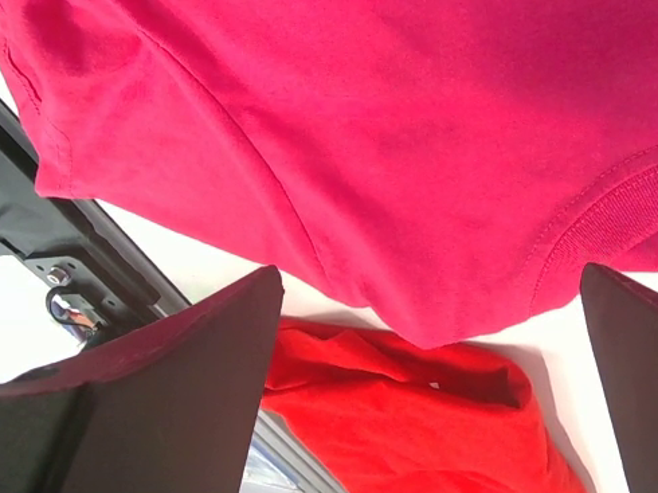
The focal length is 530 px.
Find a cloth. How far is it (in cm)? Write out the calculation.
Location: (434, 437)
Edge pixels: (285, 419), (560, 456)
Span in the image = √((560 − 285)² + (456 − 419)²) = 277 px
Actual span ≈ 18.5 cm
Distance = focal length × actual span / span in the image = 530 × 18.5 / 277 = 35.4 cm
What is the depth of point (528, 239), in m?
0.199
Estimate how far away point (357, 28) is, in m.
0.168
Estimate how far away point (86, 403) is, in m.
0.070
